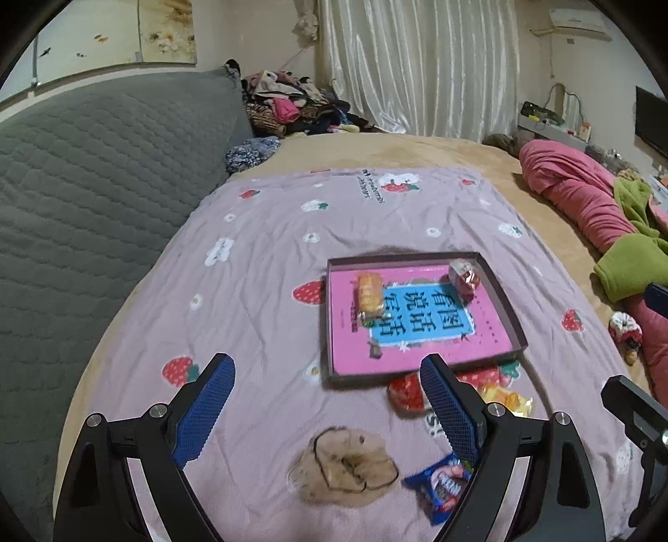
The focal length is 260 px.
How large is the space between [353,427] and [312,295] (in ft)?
0.778

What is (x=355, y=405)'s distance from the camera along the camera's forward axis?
309 mm

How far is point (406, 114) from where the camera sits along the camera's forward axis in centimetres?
200.7

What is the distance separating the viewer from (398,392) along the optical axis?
291mm

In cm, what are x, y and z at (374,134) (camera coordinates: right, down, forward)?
(26.7, -91.5, 135.0)

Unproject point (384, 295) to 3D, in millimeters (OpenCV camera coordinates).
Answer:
(93, 16, 438)

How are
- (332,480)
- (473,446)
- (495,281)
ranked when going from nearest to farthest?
1. (473,446)
2. (332,480)
3. (495,281)

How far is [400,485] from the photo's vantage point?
22.0cm

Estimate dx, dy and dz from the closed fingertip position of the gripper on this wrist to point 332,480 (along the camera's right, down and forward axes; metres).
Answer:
(0.003, 0.152, 0.066)

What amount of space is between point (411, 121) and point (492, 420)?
2699 mm

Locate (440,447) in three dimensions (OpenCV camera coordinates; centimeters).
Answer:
(13.4, 19.6, 24.7)

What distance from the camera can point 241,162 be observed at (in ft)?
3.439

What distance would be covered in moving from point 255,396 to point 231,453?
0.292ft

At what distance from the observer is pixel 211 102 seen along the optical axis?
927 millimetres

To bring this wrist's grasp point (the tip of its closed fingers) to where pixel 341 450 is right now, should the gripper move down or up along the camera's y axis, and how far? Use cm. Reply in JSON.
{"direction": "down", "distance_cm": 12.9}

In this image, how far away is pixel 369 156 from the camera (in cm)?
101.2

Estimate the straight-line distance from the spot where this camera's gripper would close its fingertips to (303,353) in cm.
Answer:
24.8

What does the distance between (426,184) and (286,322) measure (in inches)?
24.74

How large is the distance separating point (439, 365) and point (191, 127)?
44.73 inches

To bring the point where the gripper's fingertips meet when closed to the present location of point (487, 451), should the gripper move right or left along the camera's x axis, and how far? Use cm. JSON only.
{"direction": "right", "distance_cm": 4.5}

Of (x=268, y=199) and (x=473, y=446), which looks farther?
(x=268, y=199)

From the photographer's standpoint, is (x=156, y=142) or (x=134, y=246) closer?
(x=134, y=246)

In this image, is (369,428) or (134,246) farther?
(134,246)

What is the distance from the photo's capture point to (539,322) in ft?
1.144

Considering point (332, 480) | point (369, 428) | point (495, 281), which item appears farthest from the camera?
point (495, 281)

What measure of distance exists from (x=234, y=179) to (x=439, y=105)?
7.398 feet

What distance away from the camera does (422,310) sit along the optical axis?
40.5 centimetres
